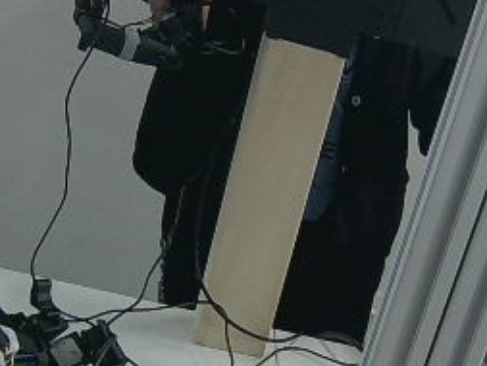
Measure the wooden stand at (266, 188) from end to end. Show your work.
Actual span ≈ 35.1 cm
Edge pixels: (232, 318), (304, 46)
Span in the image = sqrt((304 - 232)^2 + (318 - 46)^2) = 281 px
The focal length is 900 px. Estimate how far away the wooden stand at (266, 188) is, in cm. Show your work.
Depth = focal length * actual span / span in the image = 900 * 35.1 / 281 = 112.4 cm
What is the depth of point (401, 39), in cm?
105.4
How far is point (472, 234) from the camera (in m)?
0.481
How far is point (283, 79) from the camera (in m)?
1.055
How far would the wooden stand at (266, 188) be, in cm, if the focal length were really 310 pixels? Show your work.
Depth = focal length * actual span / span in the image = 310 * 35.1 / 281 = 38.7 cm
